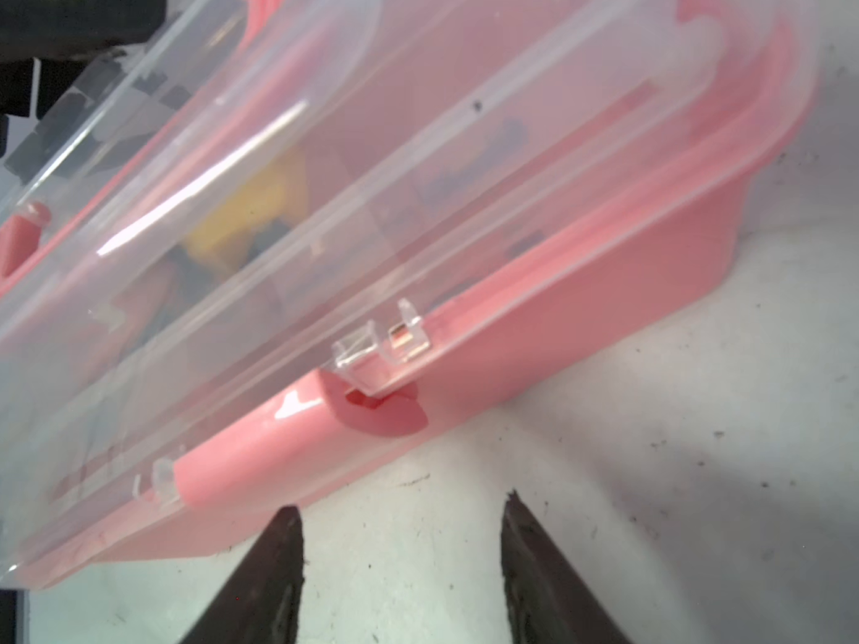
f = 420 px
Q: Is the pink handle @ (315,431) within 4.4 cm of the gripper's line of approach?
A: Yes B: No
A: A
Q: In this picture, how far from the camera is the pink handle @ (315,431)?
A: 8.6 cm B: 4.6 cm C: 2.5 cm
A: A
